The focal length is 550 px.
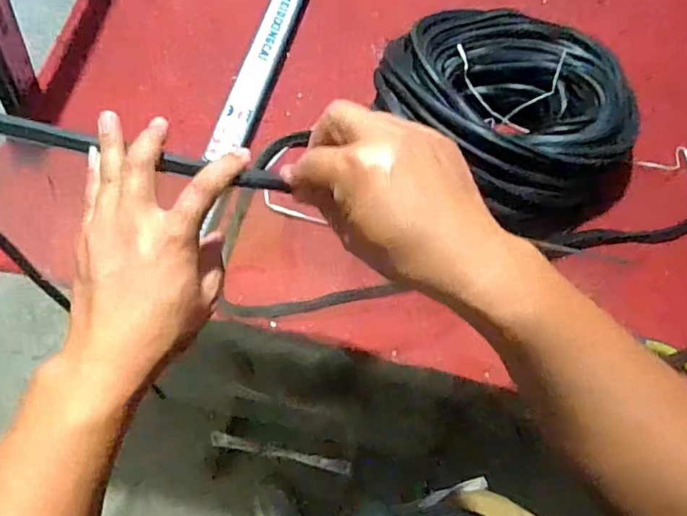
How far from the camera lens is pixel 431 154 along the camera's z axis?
1.125 ft

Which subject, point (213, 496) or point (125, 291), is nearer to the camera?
point (125, 291)

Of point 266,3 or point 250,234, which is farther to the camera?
point 250,234

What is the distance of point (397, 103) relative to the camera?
2.532ft

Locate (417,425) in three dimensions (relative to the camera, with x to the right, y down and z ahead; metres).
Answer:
(0.184, 0.417, 1.376)

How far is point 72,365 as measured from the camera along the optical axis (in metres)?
0.36

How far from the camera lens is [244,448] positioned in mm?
1393

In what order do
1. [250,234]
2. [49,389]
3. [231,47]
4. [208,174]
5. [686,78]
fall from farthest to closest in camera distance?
[250,234], [686,78], [231,47], [208,174], [49,389]

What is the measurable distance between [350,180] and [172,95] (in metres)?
0.62

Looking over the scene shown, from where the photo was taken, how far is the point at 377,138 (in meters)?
0.34

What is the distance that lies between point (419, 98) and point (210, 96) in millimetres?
325

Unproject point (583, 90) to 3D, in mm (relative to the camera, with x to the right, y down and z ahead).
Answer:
(348, -242, 785)

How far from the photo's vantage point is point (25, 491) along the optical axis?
31.8cm

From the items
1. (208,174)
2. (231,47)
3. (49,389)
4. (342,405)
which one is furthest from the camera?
(342,405)

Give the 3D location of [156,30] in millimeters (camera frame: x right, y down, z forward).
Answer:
(-306, -372, 914)

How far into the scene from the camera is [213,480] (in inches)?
57.21

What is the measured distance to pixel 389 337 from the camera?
0.75 meters

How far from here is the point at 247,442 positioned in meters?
1.42

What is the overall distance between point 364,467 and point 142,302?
115.2 centimetres

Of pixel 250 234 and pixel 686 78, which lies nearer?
pixel 686 78

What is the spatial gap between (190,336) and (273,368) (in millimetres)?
1084

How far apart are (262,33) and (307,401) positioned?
3.005ft

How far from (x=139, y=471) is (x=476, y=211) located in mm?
1401
